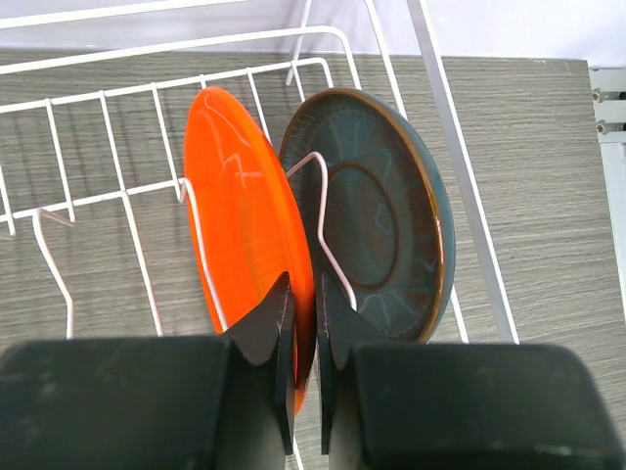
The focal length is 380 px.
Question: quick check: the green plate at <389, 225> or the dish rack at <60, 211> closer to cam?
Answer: That's the green plate.

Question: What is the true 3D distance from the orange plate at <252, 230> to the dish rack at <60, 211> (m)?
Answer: Around 0.139 meters.

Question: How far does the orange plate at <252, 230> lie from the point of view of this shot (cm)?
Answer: Looks like 18.4 centimeters.

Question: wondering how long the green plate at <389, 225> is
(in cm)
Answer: It measures roughly 12.1 centimeters.

